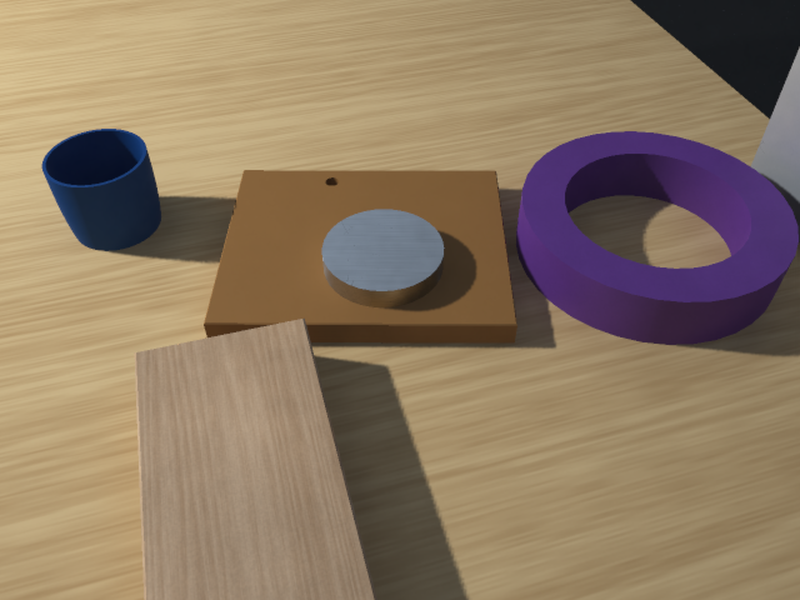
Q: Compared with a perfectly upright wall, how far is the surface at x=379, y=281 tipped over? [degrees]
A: 90
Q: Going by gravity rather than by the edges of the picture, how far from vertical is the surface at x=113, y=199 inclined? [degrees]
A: 1
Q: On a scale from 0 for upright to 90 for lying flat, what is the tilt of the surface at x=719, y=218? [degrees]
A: 0
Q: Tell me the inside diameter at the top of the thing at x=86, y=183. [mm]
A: 40
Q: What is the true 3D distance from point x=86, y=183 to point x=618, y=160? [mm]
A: 244
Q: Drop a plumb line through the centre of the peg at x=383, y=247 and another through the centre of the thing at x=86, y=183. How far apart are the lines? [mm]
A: 129
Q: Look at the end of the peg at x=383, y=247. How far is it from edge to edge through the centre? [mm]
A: 49
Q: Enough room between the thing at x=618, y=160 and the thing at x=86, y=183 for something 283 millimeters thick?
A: No
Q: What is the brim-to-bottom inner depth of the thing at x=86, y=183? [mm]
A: 31
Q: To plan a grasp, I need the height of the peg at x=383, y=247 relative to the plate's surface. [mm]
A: 9
